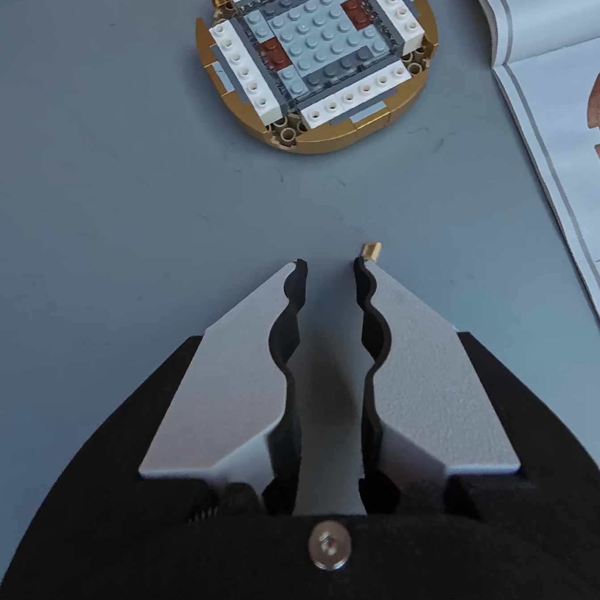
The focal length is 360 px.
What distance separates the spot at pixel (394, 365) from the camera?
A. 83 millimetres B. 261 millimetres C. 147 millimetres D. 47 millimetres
A

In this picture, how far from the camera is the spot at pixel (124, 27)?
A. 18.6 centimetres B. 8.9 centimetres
A

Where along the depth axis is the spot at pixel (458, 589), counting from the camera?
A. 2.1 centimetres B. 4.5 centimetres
B

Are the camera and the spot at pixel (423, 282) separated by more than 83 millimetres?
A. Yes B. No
A

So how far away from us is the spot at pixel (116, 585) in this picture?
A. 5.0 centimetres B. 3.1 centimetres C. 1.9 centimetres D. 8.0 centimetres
A

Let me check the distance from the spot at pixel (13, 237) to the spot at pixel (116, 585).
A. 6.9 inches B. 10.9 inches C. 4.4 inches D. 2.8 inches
A

